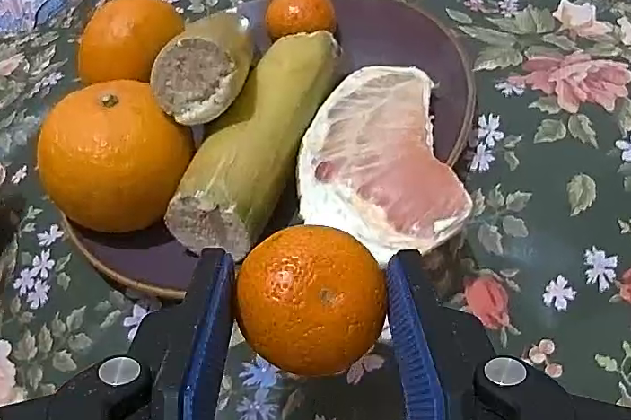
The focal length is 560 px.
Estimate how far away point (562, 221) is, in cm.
18.5
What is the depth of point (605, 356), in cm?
15.0
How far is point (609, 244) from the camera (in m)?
0.177
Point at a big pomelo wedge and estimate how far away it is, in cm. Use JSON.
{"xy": [373, 179], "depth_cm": 17.7}
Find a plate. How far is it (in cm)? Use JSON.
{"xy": [378, 30], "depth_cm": 27.8}
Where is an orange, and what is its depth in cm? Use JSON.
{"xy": [309, 284], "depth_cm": 10.9}
